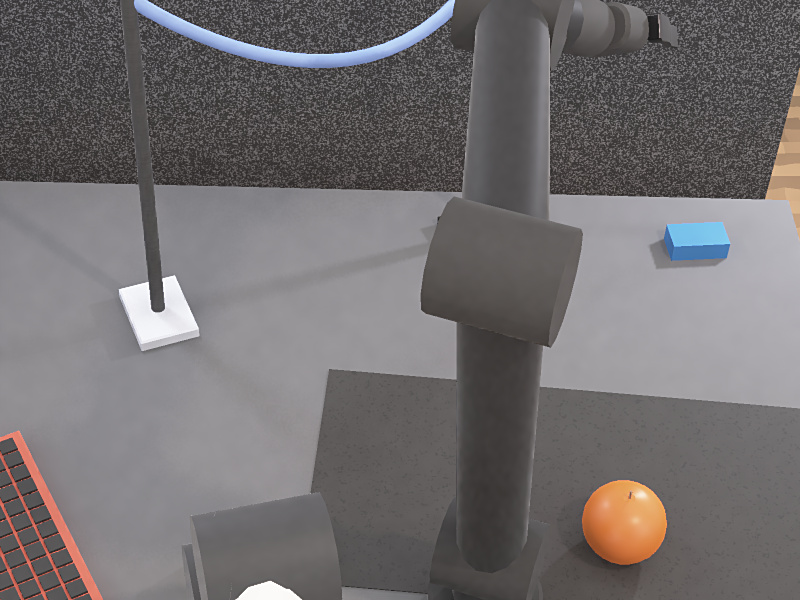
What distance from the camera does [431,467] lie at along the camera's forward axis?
5.210 ft

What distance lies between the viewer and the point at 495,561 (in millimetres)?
1345

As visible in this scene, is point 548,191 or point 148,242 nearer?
point 548,191

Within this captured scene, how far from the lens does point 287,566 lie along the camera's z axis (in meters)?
1.084

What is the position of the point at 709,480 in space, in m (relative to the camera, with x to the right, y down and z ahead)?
(0.310, 0.181, 1.590)

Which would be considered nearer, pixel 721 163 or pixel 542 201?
pixel 542 201

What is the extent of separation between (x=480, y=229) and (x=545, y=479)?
24.25 inches

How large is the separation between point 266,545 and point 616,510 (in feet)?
1.586

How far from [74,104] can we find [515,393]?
3.269ft

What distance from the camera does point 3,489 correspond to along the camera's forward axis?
1528mm

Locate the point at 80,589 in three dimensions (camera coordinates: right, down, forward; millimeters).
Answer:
(-292, 264, 1450)

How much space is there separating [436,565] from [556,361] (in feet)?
1.272

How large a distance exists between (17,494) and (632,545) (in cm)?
58.7

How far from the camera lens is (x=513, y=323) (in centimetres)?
101.8

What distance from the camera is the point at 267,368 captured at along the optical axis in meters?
1.677

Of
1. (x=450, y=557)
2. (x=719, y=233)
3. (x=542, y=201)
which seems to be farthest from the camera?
(x=719, y=233)

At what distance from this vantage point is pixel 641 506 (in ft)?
4.831

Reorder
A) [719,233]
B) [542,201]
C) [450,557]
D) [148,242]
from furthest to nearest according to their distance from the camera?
[719,233], [148,242], [450,557], [542,201]

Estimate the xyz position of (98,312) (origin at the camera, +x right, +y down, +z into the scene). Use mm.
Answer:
(-328, 14, 1726)

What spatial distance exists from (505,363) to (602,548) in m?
0.453

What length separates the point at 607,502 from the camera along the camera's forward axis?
4.848 ft

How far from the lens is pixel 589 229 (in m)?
1.853
